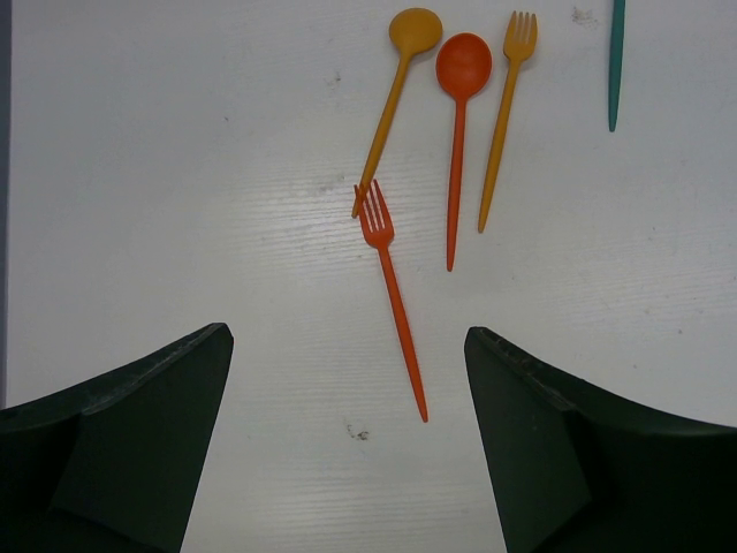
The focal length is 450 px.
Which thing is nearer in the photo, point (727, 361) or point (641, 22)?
point (727, 361)

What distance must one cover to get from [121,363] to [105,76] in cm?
24.2

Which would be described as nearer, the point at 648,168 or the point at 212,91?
the point at 648,168

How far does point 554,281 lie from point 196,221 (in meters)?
0.273

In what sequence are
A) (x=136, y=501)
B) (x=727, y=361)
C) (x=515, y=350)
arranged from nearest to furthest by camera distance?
1. (x=136, y=501)
2. (x=515, y=350)
3. (x=727, y=361)

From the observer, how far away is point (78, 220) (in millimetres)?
364

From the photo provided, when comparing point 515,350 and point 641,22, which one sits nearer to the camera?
point 515,350

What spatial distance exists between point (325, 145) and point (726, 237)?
294 mm

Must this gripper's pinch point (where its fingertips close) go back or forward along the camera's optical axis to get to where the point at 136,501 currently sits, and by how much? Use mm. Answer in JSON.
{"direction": "back", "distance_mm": 59}

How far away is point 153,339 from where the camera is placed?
13.59 inches

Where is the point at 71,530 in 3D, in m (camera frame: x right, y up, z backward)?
(-0.048, -0.040, -0.073)

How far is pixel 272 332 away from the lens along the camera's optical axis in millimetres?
336

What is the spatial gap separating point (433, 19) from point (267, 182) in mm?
179

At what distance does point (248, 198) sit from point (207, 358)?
241 mm

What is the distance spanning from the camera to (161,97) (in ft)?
1.211

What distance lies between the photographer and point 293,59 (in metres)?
0.360

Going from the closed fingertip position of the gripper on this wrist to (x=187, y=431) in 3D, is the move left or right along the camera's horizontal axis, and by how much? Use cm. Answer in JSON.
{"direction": "left", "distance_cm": 4.0}

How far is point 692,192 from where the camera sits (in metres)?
0.315

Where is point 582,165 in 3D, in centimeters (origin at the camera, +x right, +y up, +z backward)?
(16.0, 8.7, -32.6)

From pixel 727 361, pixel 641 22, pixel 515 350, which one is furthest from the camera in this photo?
pixel 641 22

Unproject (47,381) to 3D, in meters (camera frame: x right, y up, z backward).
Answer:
(-0.249, -0.077, -0.351)

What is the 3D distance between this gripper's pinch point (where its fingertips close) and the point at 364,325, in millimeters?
180

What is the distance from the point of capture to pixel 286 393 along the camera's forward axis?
0.329 m

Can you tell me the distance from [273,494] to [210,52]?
0.352m

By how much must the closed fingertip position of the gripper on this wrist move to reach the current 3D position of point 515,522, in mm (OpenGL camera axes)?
(41, -38, 46)

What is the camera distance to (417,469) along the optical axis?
31.3 cm

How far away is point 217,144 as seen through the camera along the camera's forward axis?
14.11 inches
